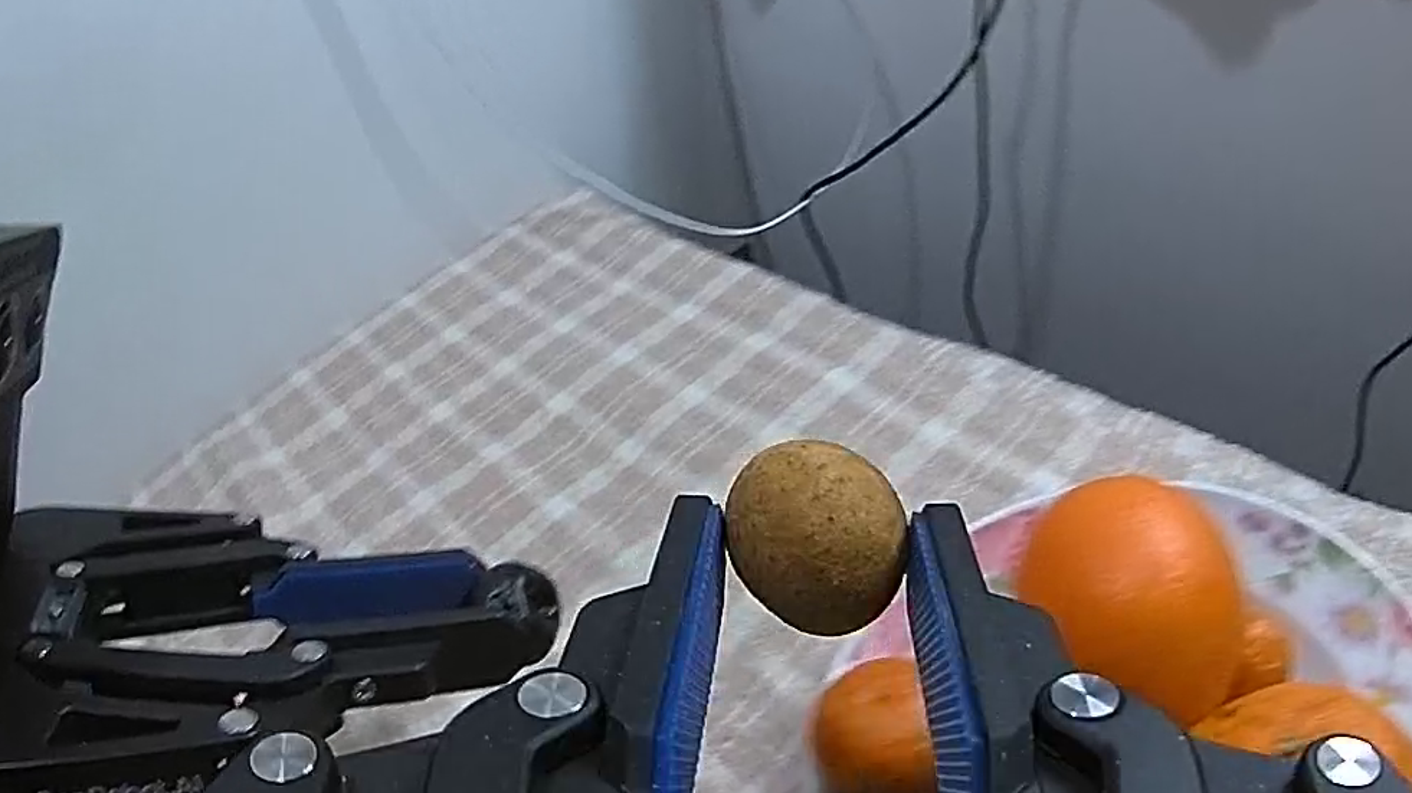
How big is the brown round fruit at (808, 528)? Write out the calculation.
True span ≈ 2.7 cm
Opposite edges: (738, 475), (895, 595)
Span in the image = √((895 - 738)² + (595 - 475)²) = 198 px
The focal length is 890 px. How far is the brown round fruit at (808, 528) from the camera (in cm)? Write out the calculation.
Depth = focal length · true span / span in the image = 890 · 2.7 / 198 = 12.1 cm
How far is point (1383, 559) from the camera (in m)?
0.25
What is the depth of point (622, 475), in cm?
34.9
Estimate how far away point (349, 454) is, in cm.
38.0
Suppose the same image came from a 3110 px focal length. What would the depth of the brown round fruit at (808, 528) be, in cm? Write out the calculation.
Depth = focal length · true span / span in the image = 3110 · 2.7 / 198 = 42.4 cm
